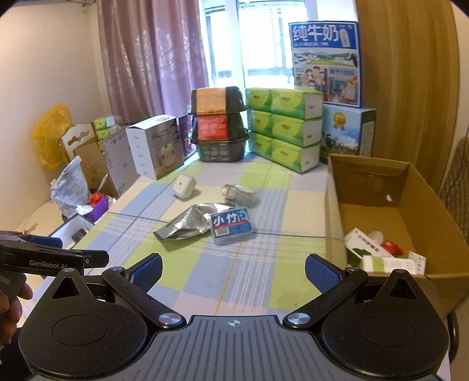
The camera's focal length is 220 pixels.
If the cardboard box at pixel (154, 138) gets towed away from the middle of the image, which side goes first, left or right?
left
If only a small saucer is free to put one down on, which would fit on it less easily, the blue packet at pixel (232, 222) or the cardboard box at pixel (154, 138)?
the cardboard box
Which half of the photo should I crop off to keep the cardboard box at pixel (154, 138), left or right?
right
